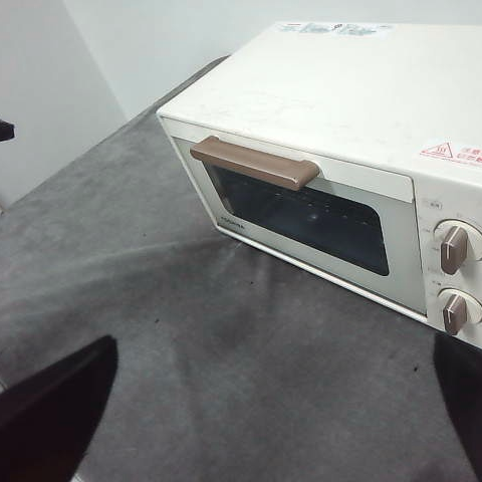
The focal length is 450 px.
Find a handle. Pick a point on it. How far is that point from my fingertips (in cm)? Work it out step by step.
Where the fingertips would meet: at (278, 348), depth ≈ 12.3 cm
Handle: at (274, 170), depth ≈ 37.1 cm
Forward = object depth - fingertip depth = 37.1 - 12.3 = 24.8 cm
Right of the fingertips ≈ -0.2 cm
Down from the fingertips ≈ -8.7 cm
Distance = √(forward² + right² + down²) = √(24.8² + (-0.2)² + (-8.7)²) = 26.3 cm
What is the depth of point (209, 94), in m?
0.47
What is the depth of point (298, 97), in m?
0.41
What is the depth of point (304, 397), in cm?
42.6
